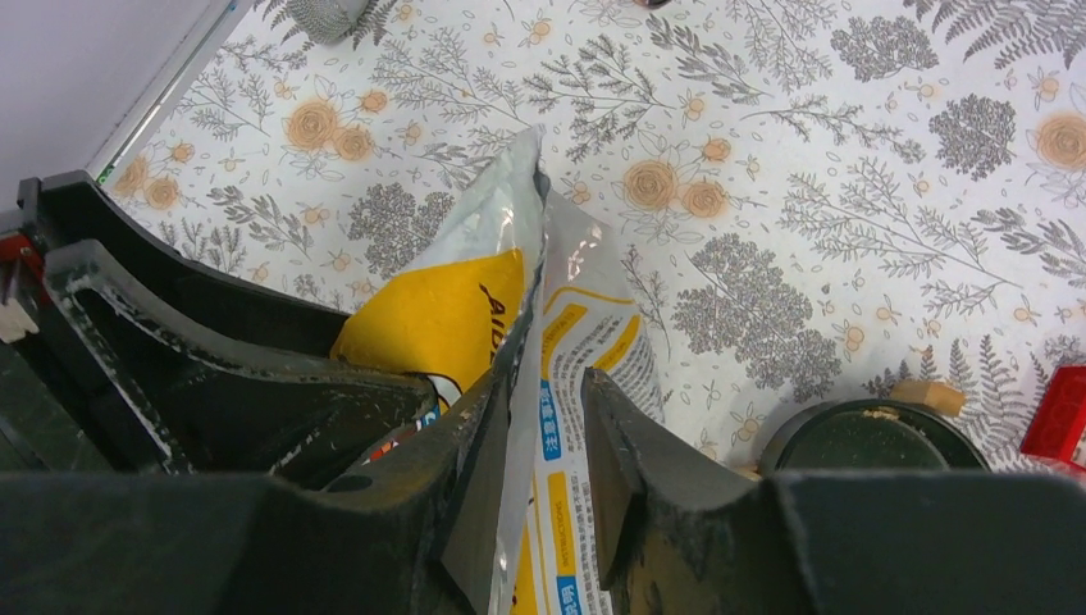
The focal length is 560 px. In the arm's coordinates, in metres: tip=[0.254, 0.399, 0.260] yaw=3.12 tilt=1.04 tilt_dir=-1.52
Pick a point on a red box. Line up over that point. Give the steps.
Red box: at (1053, 436)
Spot straight below the gripper: (592, 396)
Offset right in the image ≈ 0.288 m
Offset up in the image ≈ -0.027 m
Image right, in the arm's axes = (cos(yaw), sin(yaw)) = (cos(3.12), sin(3.12)) = (-1.000, 0.022)
Image up, in the arm's axes = (-sin(yaw), cos(yaw)) = (-0.022, -1.000)
Move = offset right × image right + offset up × image up = 0.288 × (-1.000, 0.022) + (-0.027) × (-0.022, -1.000) = (-0.287, 0.033) m
Target = tip + move = (0.254, 0.399) + (-0.287, 0.033) = (-0.033, 0.432) m
Distance to move = √((-0.287)² + 0.033²) = 0.289 m
Lined up already (within 0.02 m)? 0.289 ≥ 0.02, so no
